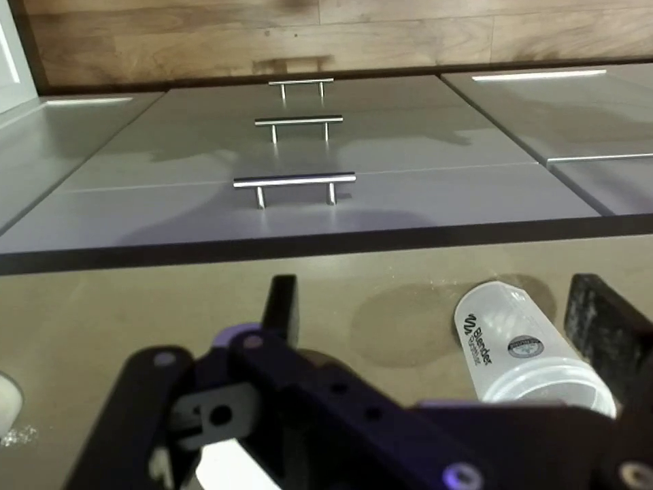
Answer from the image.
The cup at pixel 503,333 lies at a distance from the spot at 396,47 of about 101 cm.
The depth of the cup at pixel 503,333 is 38 cm.
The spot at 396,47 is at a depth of 122 cm.
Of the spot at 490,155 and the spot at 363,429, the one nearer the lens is the spot at 363,429.
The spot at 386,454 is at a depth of 7 cm.
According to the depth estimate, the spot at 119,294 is 43 cm from the camera.
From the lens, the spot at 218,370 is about 11 cm away.
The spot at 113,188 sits 60 cm from the camera.
